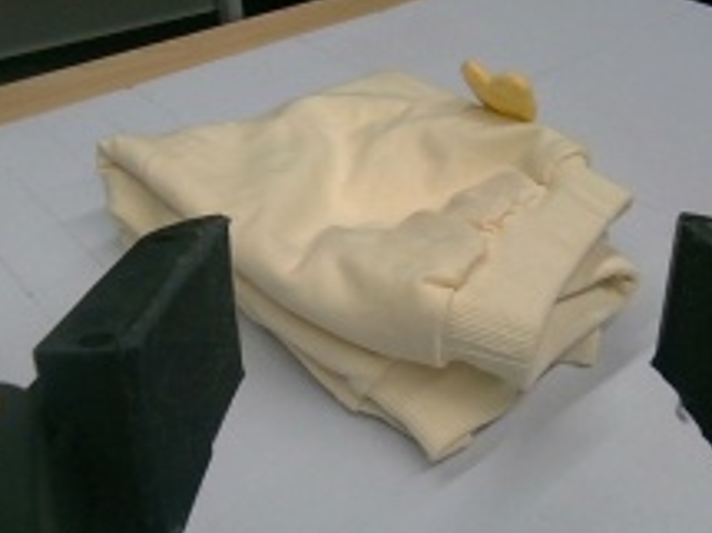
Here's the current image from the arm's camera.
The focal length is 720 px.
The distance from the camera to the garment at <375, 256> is 229 mm.
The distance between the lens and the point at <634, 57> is 481 mm.
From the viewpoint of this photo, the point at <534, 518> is 203 mm away.
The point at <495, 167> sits 293 mm from the camera.
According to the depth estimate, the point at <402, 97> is 352 mm from the camera.
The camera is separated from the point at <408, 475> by 217 mm.
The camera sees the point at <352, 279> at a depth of 225 mm.
